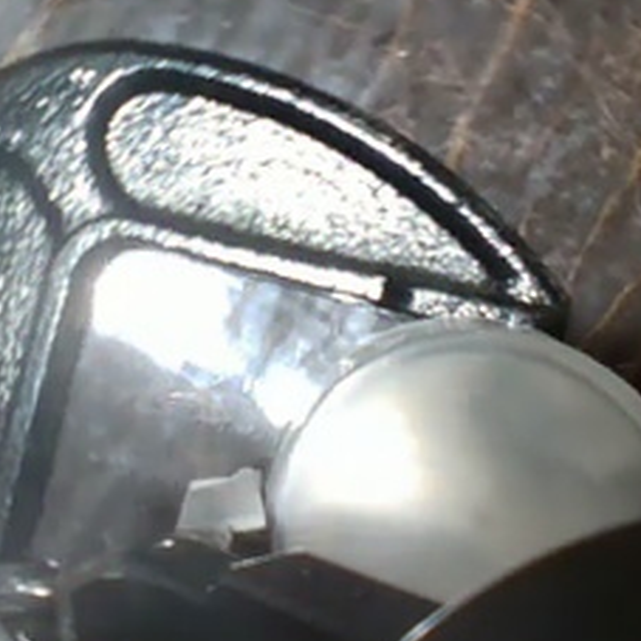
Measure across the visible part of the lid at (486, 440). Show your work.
Actual span ≈ 5.7 cm
Opposite edges: (271, 529), (621, 386)
Span in the image = √((621 − 271)² + (529 − 386)²) = 378 px
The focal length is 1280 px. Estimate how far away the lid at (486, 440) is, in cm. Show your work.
Distance from the camera = focal length × actual span ÷ span in the image = 1280 × 5.7 ÷ 378 = 19.3 cm
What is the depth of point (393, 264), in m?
0.252
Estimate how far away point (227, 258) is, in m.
0.257
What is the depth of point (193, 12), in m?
0.275
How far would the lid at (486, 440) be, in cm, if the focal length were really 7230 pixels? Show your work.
Distance from the camera = focal length × actual span ÷ span in the image = 7230 × 5.7 ÷ 378 = 109.0 cm
